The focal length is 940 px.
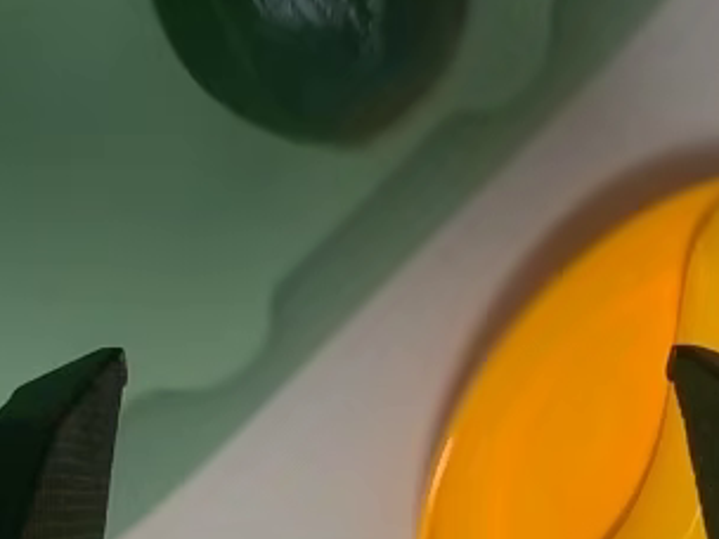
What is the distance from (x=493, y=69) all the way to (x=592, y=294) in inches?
2.69

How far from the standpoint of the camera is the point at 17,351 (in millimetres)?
201

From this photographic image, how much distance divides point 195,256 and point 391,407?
0.223 ft

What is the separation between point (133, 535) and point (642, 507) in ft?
0.510

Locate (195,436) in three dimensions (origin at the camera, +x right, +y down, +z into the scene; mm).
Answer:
(-40, 40, 223)

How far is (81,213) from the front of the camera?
0.653 feet

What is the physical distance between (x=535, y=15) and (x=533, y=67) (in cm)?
1.2

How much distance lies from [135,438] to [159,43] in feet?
0.296

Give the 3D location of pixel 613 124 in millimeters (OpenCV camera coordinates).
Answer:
(66, -38, 248)

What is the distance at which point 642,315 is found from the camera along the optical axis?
0.869 feet

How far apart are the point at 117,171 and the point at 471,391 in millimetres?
110

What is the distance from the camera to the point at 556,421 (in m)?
0.262

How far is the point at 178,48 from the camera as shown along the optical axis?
198 millimetres

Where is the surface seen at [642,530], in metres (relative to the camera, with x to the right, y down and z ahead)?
(0.087, 0.081, 0.287)

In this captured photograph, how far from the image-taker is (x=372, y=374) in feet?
0.781

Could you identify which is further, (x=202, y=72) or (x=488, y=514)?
(x=488, y=514)

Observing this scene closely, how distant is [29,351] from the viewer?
0.663 feet

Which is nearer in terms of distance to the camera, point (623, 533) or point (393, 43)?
point (393, 43)

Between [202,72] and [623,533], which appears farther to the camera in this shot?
[623,533]

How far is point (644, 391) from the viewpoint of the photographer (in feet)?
0.895

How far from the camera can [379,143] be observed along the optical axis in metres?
0.222
